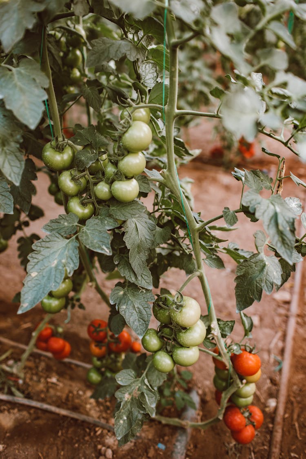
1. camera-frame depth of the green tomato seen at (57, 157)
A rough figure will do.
36 inches
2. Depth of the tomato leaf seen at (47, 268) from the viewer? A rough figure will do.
33 inches
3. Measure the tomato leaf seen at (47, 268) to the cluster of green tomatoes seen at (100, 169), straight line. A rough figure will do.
9 inches
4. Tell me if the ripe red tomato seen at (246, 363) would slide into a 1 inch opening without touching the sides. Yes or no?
No
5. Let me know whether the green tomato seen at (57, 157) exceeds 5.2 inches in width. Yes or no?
No
